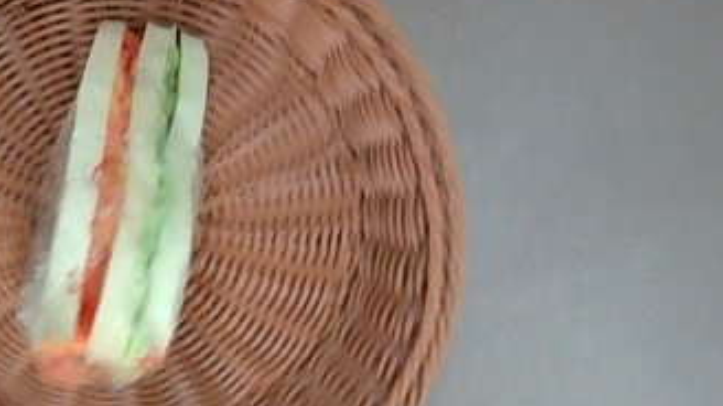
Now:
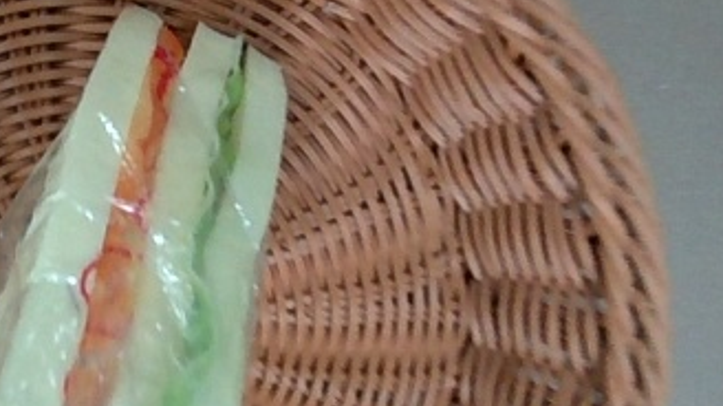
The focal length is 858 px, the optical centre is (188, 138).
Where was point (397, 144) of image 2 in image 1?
[289, 76]
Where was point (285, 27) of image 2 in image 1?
[203, 16]
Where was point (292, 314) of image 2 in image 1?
[241, 195]
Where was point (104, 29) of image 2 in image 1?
[92, 38]
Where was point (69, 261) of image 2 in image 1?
[85, 166]
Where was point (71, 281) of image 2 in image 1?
[87, 176]
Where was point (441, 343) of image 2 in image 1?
[345, 200]
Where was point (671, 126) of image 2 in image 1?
[468, 32]
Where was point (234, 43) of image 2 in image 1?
[171, 31]
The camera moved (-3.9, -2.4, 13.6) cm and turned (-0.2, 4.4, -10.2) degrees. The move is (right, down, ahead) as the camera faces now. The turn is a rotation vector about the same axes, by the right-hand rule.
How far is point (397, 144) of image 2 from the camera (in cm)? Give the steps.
Same point in image 1: (289, 76)
Lens distortion: small
Corrected for the turn = (289, 76) rotated by (0.2, -4.4, 10.2) degrees = (233, 86)
Parallax in x = 233 - 397 = -164 px
Pixels from centre = 233 - 188 = 45 px
Depth = (focal length * move right - pixels from centre * move ahead) / parallax = (858 * (-3.9) - 45 * 13.6) / (-164) = (-3346.2 - 612) / (-164) = -3958.2 / (-164) = 24.1 cm
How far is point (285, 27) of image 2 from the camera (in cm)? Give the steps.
Same point in image 1: (203, 16)
Lens distortion: small
Corrected for the turn = (203, 16) rotated by (0.2, -4.4, 10.2) degrees = (159, 12)
Parallax in x = 159 - 285 = -126 px
Pixels from centre = 159 - 188 = -29 px
Depth = (focal length * move right - pixels from centre * move ahead) / parallax = (858 * (-3.9) - (-29) * 13.6) / (-126) = (-3346.2 - (-394.4)) / (-126) = -2951.8 / (-126) = 23.4 cm
